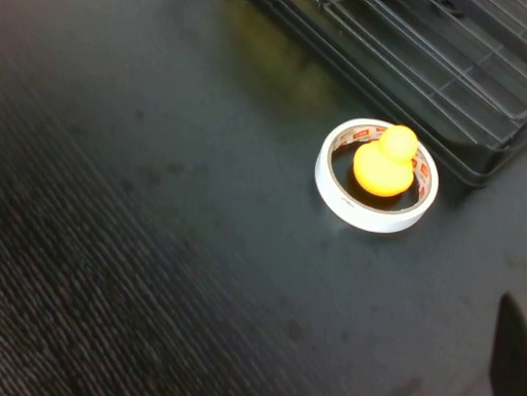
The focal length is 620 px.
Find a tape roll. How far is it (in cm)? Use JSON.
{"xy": [371, 219], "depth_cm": 44.2}
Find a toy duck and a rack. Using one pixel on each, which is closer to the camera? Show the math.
Toy duck: pixel (382, 166), depth ≈ 45.8 cm
Rack: pixel (469, 46), depth ≈ 57.6 cm
Compare the depths: 45.8 < 57.6
Answer: toy duck
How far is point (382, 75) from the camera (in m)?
0.521
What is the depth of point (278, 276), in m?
0.413
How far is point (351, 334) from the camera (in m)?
0.401
